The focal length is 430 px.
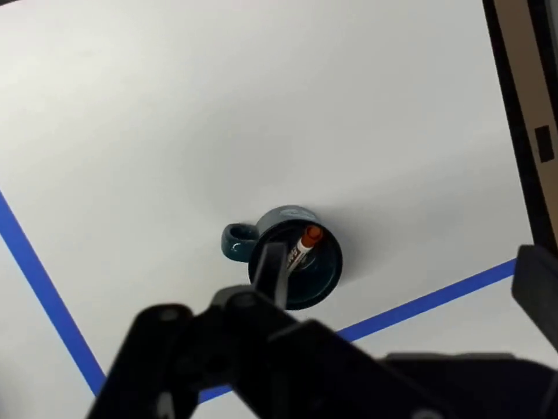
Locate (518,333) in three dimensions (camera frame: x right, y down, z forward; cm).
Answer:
(36.4, 18.9, 61.8)

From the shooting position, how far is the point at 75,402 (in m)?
0.580

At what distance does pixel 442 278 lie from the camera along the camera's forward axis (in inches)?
22.98

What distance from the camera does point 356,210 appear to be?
1.803 ft

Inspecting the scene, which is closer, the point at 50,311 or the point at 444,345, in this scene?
the point at 50,311

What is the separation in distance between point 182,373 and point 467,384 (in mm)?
66

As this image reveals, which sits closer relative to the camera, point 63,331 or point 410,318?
point 63,331

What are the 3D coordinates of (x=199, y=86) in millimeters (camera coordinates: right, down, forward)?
(-90, -141, 499)

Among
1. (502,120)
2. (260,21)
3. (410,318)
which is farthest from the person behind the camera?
(410,318)

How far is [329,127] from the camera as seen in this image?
1.711 ft

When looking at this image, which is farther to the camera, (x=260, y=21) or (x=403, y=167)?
(x=403, y=167)

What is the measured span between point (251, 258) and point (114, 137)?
0.697 ft

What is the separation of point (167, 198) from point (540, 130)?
1322 millimetres

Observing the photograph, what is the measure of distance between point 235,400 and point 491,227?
1.420ft

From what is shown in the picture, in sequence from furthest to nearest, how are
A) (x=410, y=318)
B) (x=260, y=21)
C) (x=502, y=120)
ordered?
(x=410, y=318), (x=502, y=120), (x=260, y=21)

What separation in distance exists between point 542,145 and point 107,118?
138.4 cm

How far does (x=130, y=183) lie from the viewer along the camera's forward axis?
51.8 centimetres

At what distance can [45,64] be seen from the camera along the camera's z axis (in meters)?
0.482

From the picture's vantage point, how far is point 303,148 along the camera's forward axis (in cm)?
52.5

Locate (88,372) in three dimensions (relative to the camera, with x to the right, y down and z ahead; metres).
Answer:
(-0.243, 0.210, 0.572)

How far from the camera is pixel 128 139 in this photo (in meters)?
0.507

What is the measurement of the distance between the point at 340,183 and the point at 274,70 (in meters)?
0.158

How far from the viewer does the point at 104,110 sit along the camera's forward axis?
49.7cm
